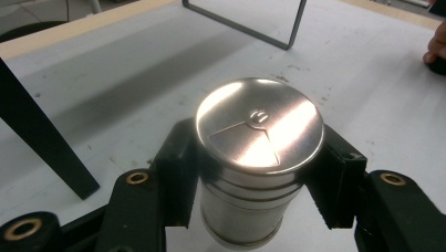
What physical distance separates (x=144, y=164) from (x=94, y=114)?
82 millimetres

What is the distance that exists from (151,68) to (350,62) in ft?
0.858

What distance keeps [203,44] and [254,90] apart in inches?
11.25

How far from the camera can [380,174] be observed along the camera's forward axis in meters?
0.068

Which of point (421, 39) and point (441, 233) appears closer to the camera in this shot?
point (441, 233)

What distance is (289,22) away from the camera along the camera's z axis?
1.303 feet

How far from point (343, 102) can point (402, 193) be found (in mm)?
231

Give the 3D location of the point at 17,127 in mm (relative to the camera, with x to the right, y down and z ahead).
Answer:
(-100, 1, 117)

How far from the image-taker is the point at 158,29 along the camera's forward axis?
14.16 inches

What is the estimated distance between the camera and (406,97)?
0.278 meters

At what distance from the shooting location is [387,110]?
262 mm

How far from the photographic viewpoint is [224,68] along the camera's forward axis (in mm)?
299

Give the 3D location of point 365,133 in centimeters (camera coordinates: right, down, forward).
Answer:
(14.3, 0.7, 23.7)

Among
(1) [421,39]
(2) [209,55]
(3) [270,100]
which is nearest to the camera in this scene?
(3) [270,100]

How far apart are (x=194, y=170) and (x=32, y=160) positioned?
0.625ft

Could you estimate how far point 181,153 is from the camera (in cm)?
6.8

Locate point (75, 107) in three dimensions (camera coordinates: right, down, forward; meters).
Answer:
(-0.148, -0.018, 0.242)

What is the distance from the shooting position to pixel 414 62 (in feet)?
1.091

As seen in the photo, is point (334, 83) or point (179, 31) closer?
point (334, 83)

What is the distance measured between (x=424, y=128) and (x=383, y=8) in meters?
0.370

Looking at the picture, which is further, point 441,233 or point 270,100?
point 270,100

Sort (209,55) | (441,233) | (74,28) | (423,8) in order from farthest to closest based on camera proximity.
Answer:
(423,8)
(74,28)
(209,55)
(441,233)

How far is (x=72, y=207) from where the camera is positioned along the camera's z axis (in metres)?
0.175
